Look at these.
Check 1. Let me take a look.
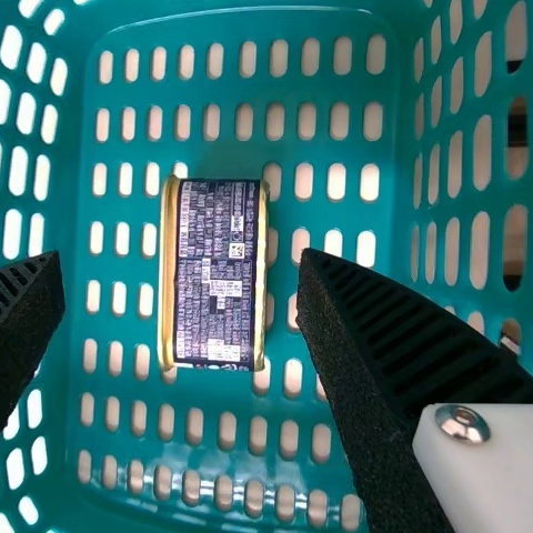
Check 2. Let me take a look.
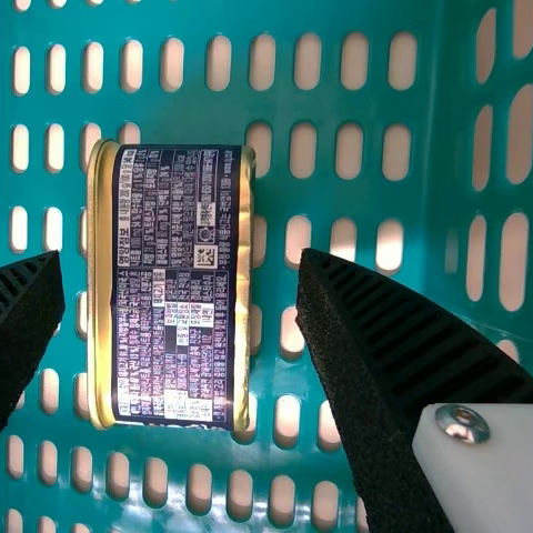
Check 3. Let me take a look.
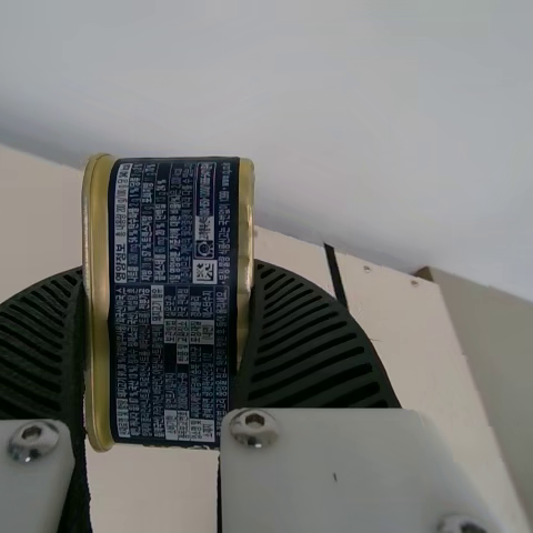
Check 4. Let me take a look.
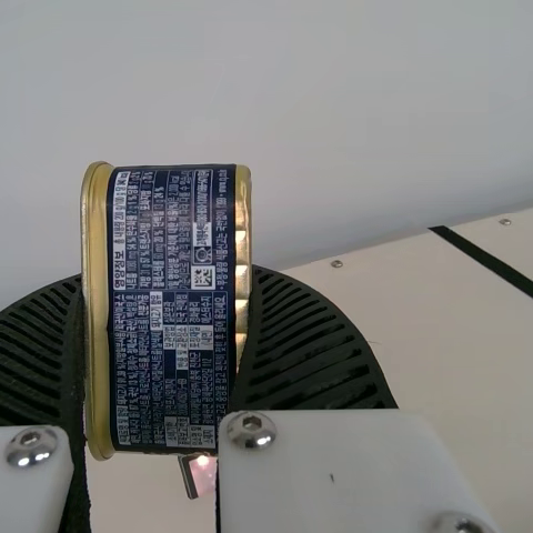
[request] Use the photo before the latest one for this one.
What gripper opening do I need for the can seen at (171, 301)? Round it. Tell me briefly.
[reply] 4 cm, roughly.
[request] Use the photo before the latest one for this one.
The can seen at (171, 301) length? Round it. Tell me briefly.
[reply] It's 8 cm long.
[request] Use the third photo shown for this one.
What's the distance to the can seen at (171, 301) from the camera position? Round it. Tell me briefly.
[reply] Maybe 11 cm.
